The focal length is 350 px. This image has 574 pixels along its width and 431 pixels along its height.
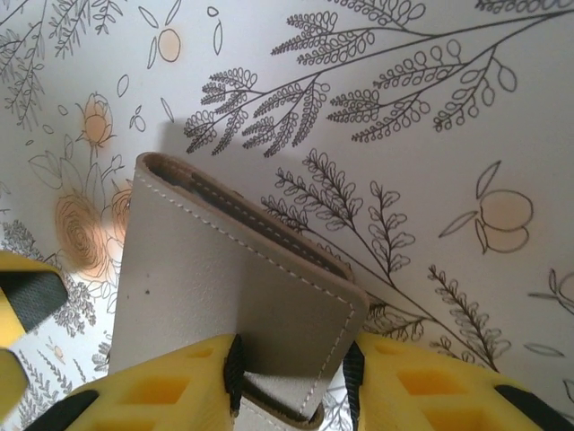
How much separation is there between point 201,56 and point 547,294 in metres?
0.103

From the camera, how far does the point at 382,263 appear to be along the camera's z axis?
0.087 m

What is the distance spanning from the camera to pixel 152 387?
7.0 cm

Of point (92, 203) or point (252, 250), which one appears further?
point (92, 203)

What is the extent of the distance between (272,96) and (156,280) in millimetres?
62

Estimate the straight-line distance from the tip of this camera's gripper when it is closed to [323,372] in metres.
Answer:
0.012

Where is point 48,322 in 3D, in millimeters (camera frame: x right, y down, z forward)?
(-136, 61, 196)

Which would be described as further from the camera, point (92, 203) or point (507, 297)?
point (92, 203)

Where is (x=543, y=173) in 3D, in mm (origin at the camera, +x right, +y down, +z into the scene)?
(49, -8, 66)

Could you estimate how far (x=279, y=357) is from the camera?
87mm

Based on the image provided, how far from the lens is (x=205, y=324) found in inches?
3.81

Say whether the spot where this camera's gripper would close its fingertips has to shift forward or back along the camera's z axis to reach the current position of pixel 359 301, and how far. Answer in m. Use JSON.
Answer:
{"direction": "back", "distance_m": 0.017}

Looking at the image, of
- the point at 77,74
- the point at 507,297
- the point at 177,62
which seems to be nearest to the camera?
the point at 507,297

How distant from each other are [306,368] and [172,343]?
0.045 metres

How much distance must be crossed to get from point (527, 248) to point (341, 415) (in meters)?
0.073

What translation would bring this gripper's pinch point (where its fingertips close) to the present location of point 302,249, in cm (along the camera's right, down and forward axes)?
(0.2, -2.7, 0.0)

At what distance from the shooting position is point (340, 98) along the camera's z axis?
8.2 cm

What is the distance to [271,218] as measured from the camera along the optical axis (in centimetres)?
9.8

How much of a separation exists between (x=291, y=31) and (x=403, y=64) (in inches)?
1.11

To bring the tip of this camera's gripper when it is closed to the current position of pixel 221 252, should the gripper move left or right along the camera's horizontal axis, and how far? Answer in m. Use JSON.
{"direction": "left", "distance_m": 0.018}

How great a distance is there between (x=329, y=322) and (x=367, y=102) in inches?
1.99

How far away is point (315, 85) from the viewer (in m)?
0.084

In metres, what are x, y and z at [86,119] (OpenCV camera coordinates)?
(-0.077, -0.036, 0.132)

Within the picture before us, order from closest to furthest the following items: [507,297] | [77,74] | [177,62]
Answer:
[507,297] → [177,62] → [77,74]

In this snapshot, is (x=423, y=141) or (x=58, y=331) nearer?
(x=423, y=141)

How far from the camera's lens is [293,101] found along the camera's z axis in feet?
0.289

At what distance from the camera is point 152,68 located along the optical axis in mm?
109
